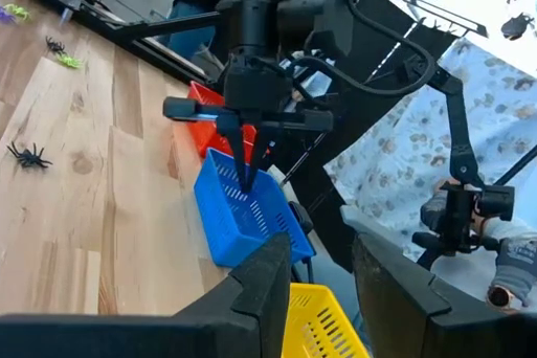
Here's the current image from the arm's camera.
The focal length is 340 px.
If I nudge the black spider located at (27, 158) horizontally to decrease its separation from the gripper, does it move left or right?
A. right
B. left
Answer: A
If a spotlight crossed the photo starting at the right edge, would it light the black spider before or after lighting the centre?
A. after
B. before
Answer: A
